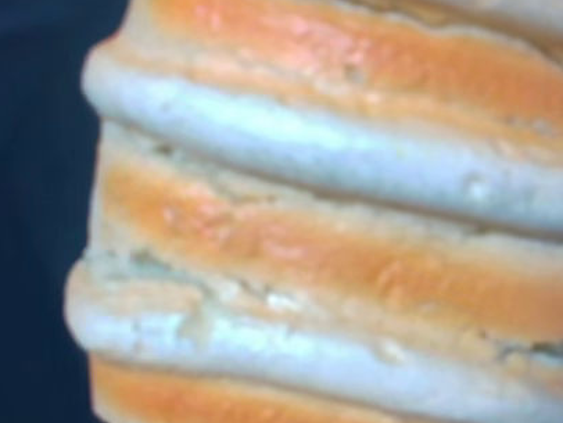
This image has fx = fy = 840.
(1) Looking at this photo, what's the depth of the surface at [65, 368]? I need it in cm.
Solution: 30.0
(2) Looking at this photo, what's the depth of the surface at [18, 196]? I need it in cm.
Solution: 29.2
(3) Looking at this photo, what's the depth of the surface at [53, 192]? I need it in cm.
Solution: 29.1
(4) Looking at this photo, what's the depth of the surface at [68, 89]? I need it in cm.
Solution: 28.6
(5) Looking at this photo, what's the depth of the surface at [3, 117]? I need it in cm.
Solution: 28.9
